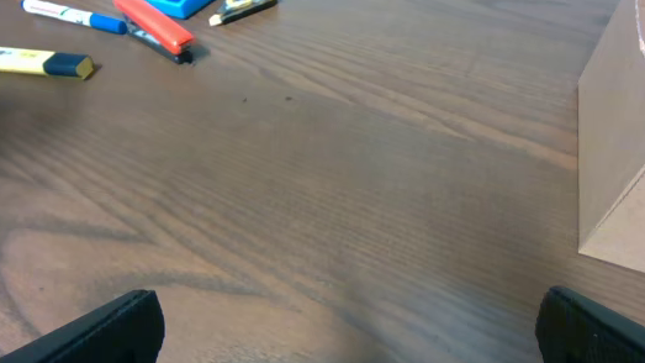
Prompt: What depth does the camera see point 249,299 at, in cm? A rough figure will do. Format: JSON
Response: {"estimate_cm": 23}

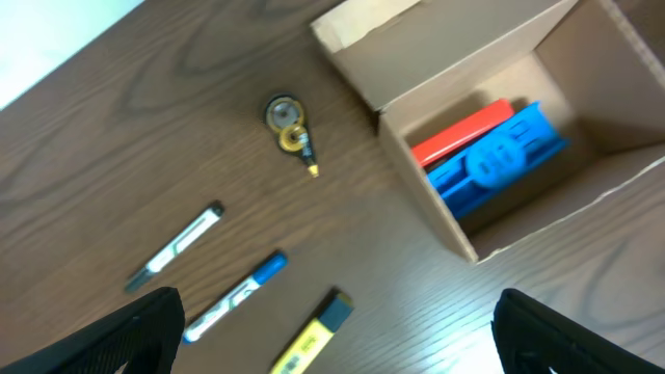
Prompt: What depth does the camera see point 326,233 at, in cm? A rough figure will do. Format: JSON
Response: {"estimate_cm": 36}

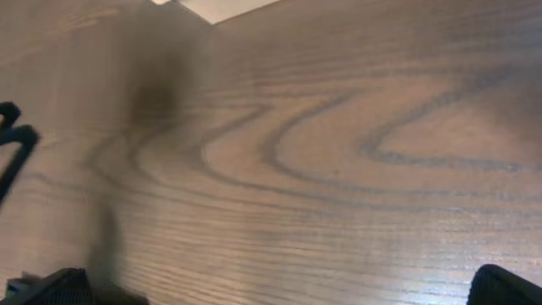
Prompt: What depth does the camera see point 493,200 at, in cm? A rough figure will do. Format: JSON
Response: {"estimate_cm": 25}

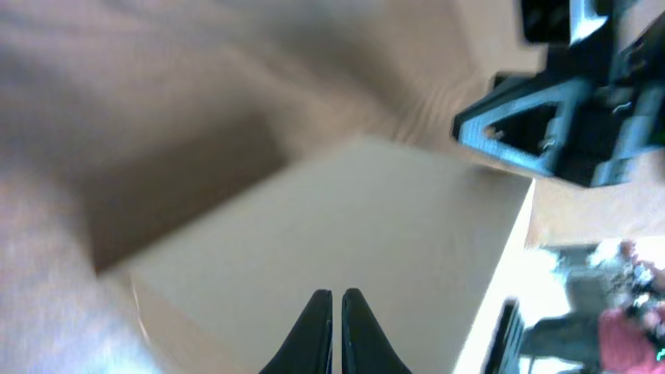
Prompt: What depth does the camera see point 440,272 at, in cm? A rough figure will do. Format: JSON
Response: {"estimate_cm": 14}

